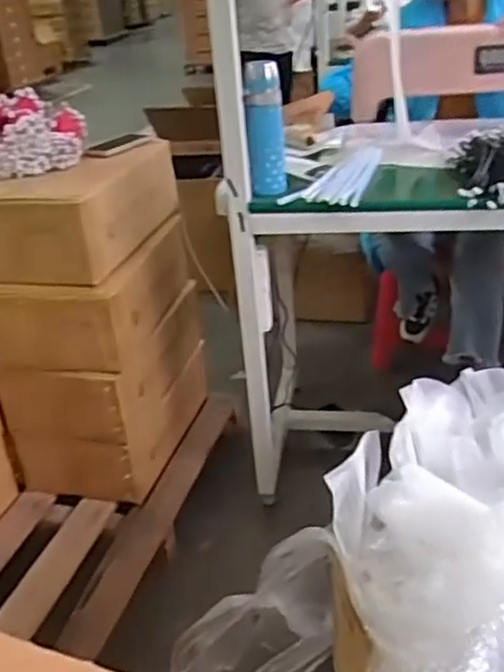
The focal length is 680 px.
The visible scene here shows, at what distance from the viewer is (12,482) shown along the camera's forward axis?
1575 mm

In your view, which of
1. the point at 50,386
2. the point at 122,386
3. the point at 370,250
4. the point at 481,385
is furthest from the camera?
the point at 370,250

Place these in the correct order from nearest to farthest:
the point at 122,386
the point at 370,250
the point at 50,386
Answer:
the point at 122,386
the point at 50,386
the point at 370,250

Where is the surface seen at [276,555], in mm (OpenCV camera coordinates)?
(36, 323, 993)

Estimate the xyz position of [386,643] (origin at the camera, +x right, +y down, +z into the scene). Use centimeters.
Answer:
(15.1, 34.6, 75.3)

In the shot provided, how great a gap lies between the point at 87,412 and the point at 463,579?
1.186 m

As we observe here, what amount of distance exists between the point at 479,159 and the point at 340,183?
0.294 meters

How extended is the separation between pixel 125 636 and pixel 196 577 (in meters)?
0.206

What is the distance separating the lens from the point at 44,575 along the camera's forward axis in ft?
4.656

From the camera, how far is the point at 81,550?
4.800 feet

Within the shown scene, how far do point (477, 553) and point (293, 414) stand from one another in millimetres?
1159

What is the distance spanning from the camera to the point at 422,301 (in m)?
2.005

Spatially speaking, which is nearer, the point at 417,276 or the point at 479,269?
the point at 479,269

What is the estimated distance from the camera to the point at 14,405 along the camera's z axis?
5.434 feet

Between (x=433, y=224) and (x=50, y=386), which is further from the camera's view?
(x=50, y=386)

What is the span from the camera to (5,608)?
1352mm

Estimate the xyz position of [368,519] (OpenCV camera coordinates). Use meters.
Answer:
(0.150, 0.236, 0.865)

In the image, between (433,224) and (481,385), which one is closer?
(481,385)

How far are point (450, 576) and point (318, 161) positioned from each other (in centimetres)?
105.5

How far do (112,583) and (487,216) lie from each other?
39.87 inches

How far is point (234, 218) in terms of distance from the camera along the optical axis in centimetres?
134.4

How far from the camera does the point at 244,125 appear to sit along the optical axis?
4.215ft

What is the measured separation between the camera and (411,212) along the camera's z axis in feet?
4.091
